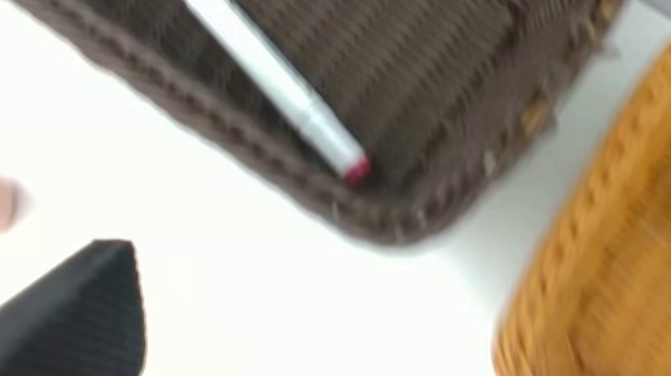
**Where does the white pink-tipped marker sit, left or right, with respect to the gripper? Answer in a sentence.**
Relative to the end effector, the white pink-tipped marker falls on the left.

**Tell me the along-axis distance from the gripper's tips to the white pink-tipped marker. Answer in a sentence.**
The forward offset of the white pink-tipped marker from the gripper's fingertips along the gripper's axis is 27 centimetres.

